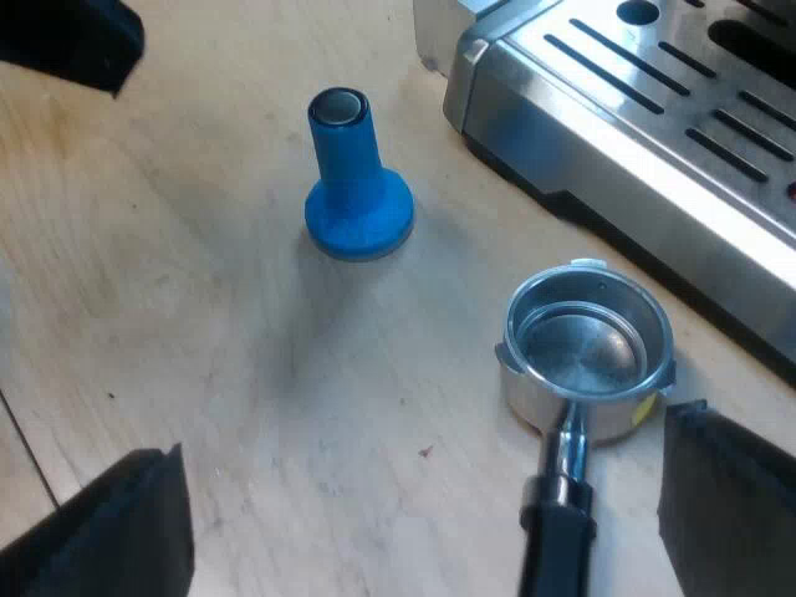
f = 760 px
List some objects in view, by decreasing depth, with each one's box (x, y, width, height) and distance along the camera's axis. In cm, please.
1. blue tamper: [305, 88, 109, 172], 33.4 cm
2. silver espresso machine: [414, 0, 382, 364], 30.0 cm
3. metal portafilter: [496, 260, 179, 337], 28.9 cm

